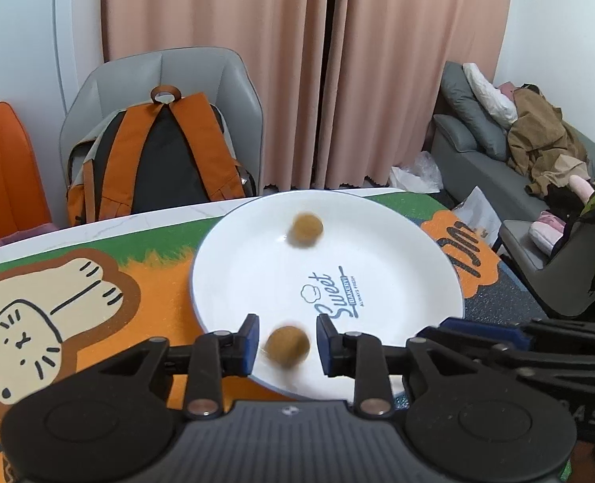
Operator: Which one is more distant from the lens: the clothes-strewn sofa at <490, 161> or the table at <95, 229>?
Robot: Looks like the clothes-strewn sofa.
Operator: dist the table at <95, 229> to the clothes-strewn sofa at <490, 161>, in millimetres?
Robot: Looks like 1886mm.
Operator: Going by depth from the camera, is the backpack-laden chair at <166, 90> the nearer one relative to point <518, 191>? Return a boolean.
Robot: True
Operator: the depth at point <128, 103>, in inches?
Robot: 20.5in, roughly.
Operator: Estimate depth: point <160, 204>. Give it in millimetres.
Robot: 459mm, roughly.
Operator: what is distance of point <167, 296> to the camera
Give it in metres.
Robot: 0.222m or so.
